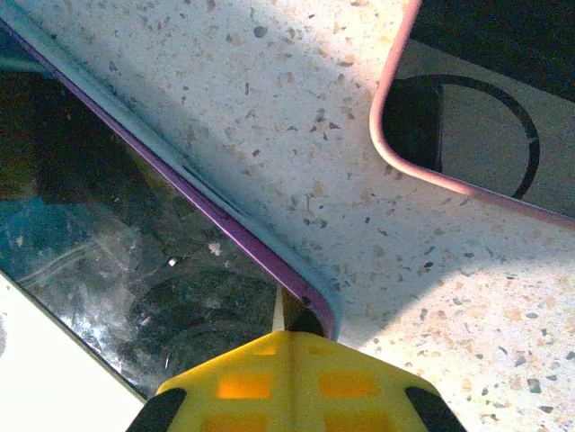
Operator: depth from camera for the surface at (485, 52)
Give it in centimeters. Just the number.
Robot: 7.2
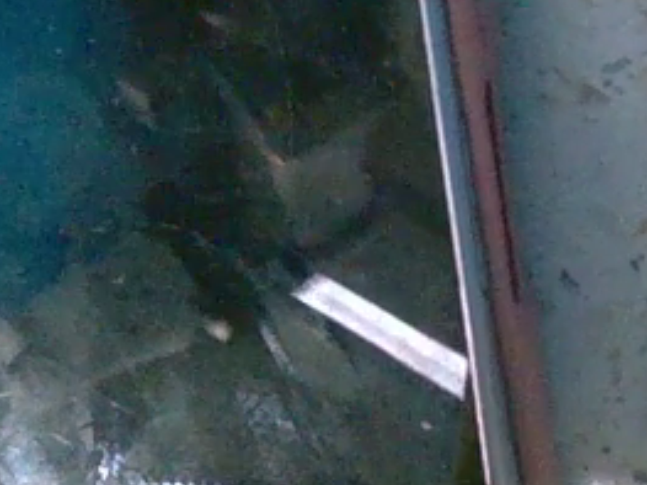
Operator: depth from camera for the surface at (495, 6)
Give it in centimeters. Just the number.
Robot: 9.0
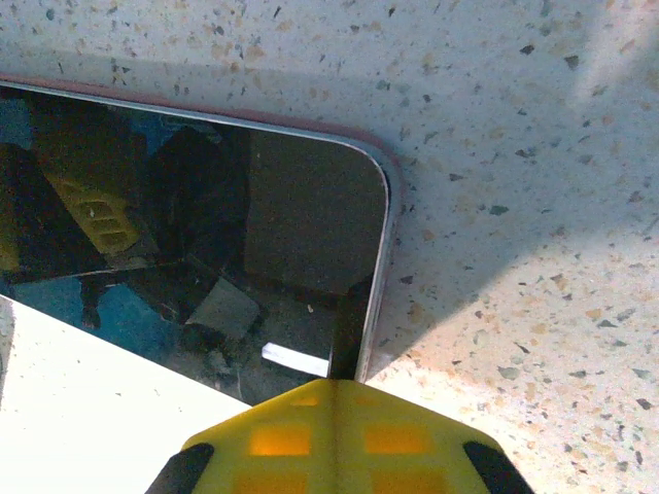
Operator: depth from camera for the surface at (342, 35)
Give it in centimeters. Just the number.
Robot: 9.1
